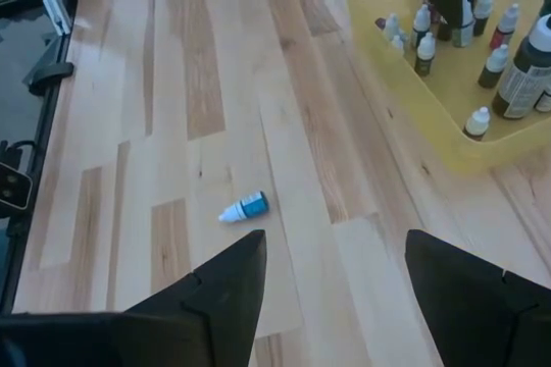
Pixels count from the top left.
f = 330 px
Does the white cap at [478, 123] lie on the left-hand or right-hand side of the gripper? Right, as far as I can tell.
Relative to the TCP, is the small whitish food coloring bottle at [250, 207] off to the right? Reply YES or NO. NO.
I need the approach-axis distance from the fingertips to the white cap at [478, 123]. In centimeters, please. 19.6 centimeters or so.
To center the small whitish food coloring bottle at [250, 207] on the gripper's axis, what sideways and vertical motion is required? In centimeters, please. Shift 6.4 centimeters left and 7.5 centimeters down.
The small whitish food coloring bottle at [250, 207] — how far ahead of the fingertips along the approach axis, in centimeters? I'd say 19.2 centimeters.
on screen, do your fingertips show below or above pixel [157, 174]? In the shot, the fingertips are below pixel [157, 174].
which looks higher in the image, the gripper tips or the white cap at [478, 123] In the image, the white cap at [478, 123] appears higher than the gripper tips.
